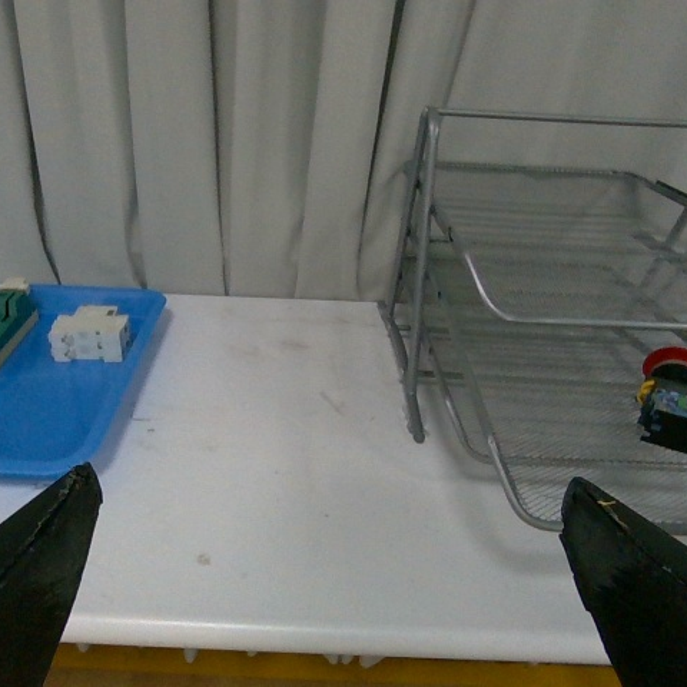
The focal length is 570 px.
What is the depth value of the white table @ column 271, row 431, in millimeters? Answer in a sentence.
The distance from the camera to the white table @ column 271, row 431 is 522 millimeters.

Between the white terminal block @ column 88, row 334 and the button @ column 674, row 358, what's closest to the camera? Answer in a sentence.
Of the white terminal block @ column 88, row 334 and the button @ column 674, row 358, the camera is closer to the button.

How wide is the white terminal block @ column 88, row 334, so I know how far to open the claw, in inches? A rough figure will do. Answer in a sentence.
To grasp the white terminal block @ column 88, row 334, the gripper must open about 3 inches.

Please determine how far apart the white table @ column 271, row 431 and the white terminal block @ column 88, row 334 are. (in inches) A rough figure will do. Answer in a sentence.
The direct distance between the white table @ column 271, row 431 and the white terminal block @ column 88, row 334 works out to 9 inches.

